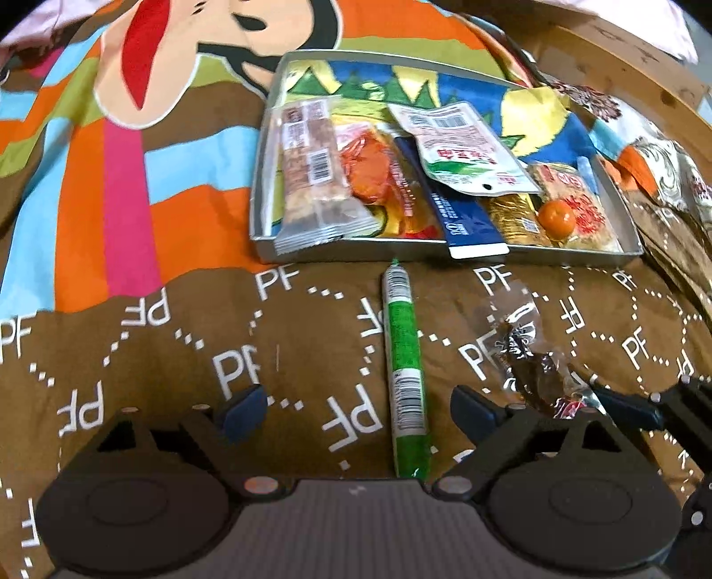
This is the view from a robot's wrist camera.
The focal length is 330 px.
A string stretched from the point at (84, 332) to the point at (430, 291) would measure 22.1cm.
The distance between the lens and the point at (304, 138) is 20.8cm.
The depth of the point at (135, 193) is 19.8cm.
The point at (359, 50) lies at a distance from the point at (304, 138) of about 18.6cm.
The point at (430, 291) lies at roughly 21.7cm from the camera.
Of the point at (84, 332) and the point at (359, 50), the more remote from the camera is the point at (359, 50).
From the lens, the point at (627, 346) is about 20.0cm away.
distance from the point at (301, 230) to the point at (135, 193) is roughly 14.4cm
